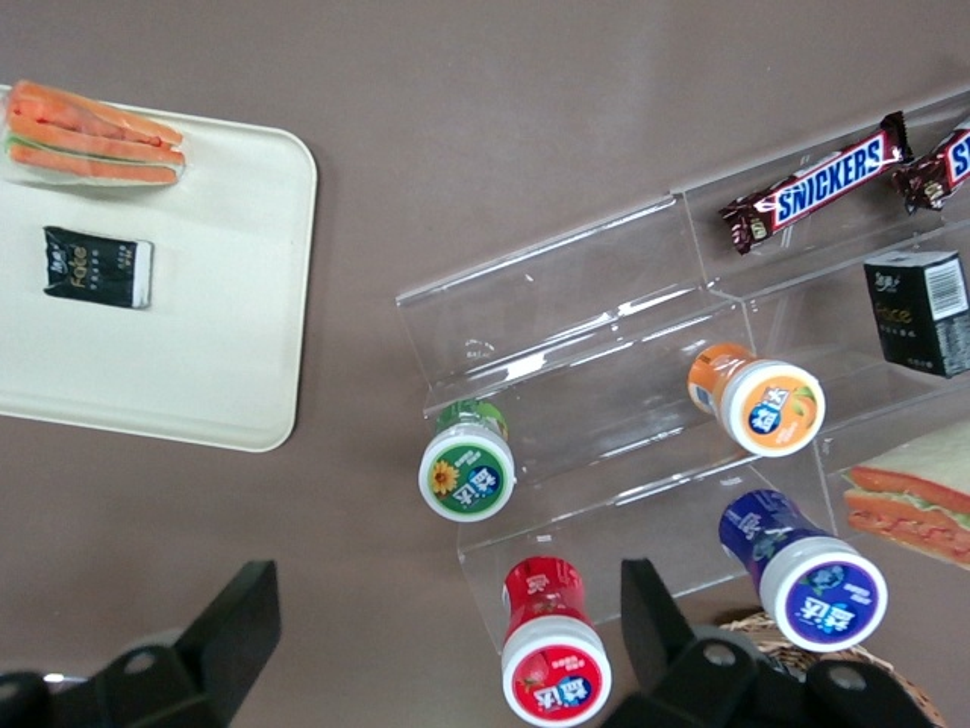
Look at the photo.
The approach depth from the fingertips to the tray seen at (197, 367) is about 35 centimeters.
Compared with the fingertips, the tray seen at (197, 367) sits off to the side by 24 centimeters left.
